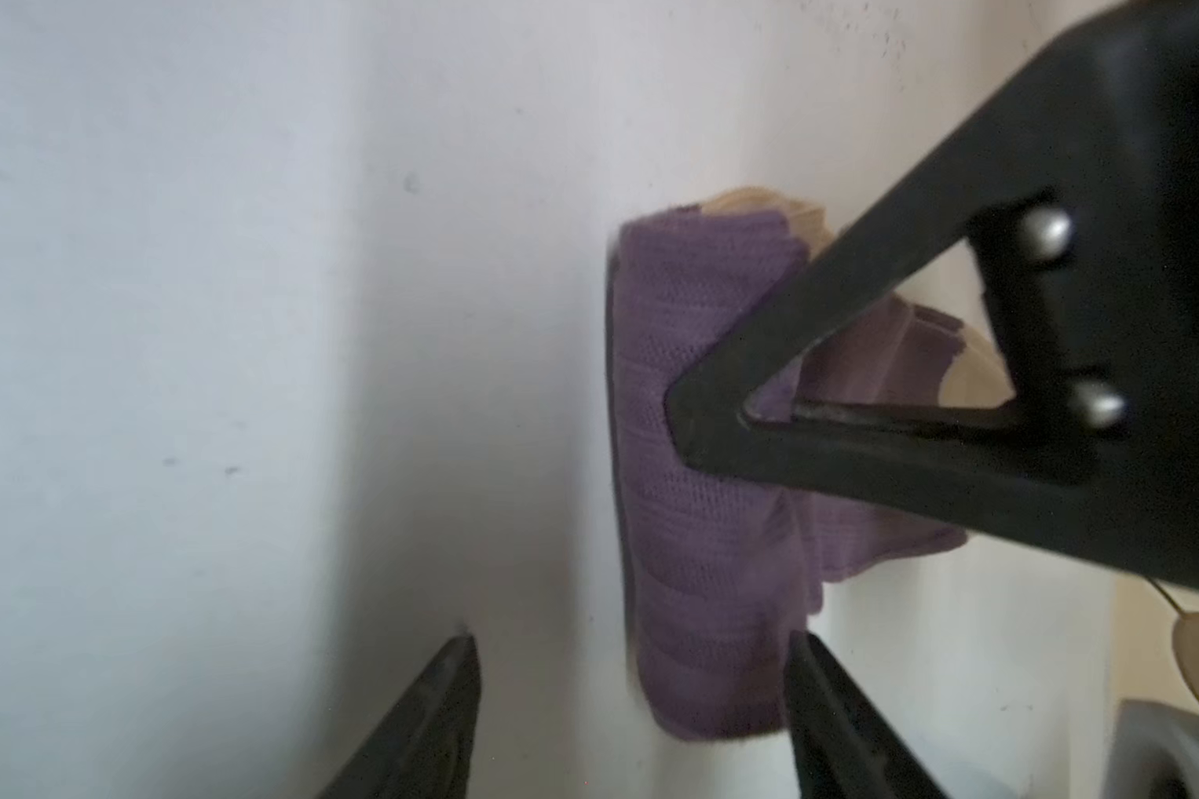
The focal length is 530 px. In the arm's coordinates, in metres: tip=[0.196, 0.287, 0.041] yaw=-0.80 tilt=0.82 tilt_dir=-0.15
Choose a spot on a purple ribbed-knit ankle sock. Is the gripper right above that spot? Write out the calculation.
Purple ribbed-knit ankle sock: pixel (736, 549)
Spot straight below the gripper: (547, 613)
Gap right in the picture ≈ 0.027 m
Gap up in the picture ≈ 0.015 m
Picture right, in the arm's axes = (cos(yaw), sin(yaw)) = (cos(-0.80), sin(-0.80)) = (0.697, -0.717)
Picture up, in the arm's axes = (-sin(yaw), cos(yaw)) = (0.717, 0.697)
Move = gap right * picture right + gap up * picture up = 0.027 * (0.697, -0.717) + 0.015 * (0.717, 0.697) = (0.030, -0.009) m
New position = tip + move = (0.196, 0.287) + (0.030, -0.009) = (0.226, 0.278) m
Length of the move = sqrt(0.030^2 + (-0.009)^2) = 0.031 m
Lined up (within 0.02 m)? 0.031 >= 0.02, so no
